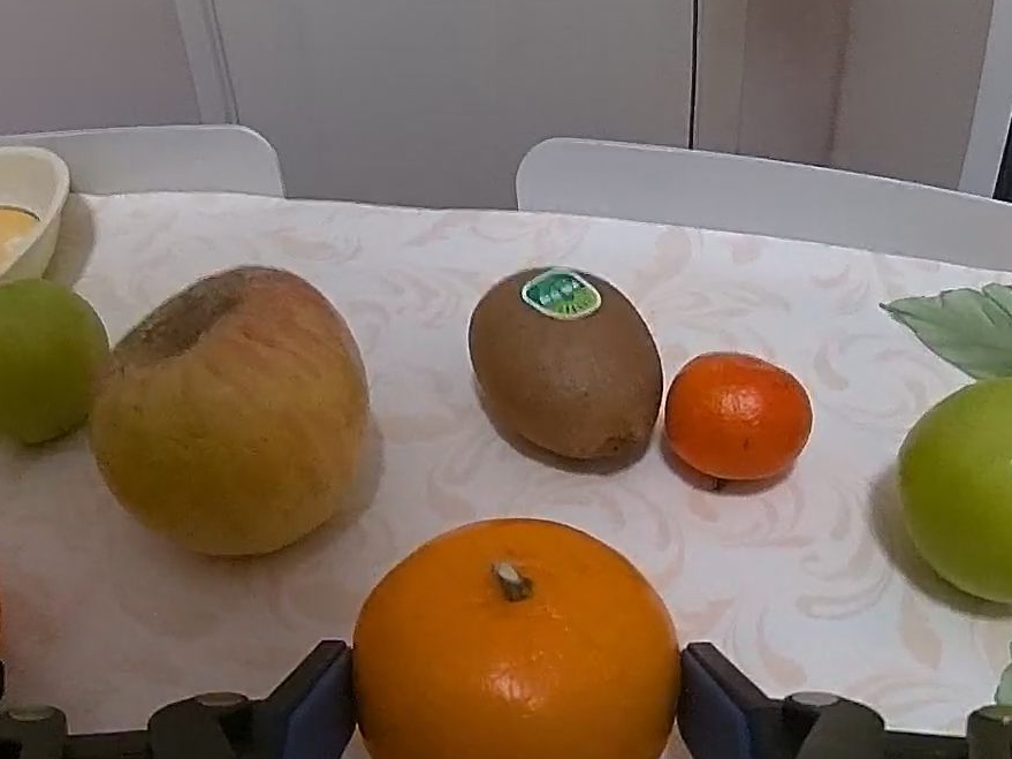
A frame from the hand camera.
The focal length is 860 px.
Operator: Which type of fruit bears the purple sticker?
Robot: The kiwi, but its sticker is green and white.
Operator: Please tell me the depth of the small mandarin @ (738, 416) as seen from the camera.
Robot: 209 mm
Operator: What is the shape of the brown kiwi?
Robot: Oval, like an egg
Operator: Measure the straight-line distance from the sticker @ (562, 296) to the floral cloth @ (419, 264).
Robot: 96 mm
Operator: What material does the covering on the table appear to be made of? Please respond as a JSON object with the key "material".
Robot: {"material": "fabric or vinyl"}
